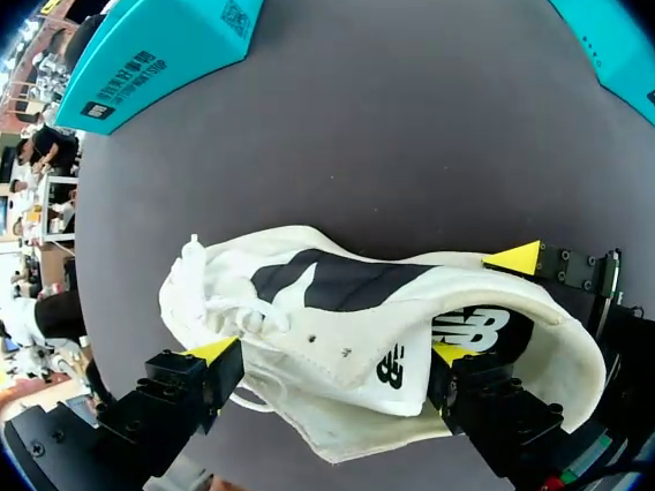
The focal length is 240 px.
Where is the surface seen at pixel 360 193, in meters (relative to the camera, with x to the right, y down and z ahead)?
(0.024, -0.038, 0.172)

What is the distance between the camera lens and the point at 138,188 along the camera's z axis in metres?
0.251

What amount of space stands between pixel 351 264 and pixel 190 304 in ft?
0.347

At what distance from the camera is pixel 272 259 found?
0.139 m

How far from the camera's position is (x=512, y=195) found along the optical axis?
0.139 metres

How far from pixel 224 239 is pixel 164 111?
213 mm

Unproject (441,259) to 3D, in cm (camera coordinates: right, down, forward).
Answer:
(7.4, 0.9, 14.7)

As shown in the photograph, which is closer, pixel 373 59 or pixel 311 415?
pixel 311 415

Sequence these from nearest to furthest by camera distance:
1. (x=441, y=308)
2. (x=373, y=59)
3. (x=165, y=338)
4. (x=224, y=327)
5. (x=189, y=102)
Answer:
(x=441, y=308) < (x=224, y=327) < (x=373, y=59) < (x=189, y=102) < (x=165, y=338)

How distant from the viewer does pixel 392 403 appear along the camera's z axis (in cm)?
8.3

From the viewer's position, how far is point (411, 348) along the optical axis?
84mm

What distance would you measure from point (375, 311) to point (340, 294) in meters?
0.019

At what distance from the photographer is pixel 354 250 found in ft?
0.576

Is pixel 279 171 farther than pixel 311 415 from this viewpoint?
Yes

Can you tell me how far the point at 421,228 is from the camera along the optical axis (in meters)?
0.161

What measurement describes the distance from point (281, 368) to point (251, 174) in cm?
15.8

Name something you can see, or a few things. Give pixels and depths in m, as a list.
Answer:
- dark insole (472, 329): 0.122 m

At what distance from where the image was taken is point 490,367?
62mm
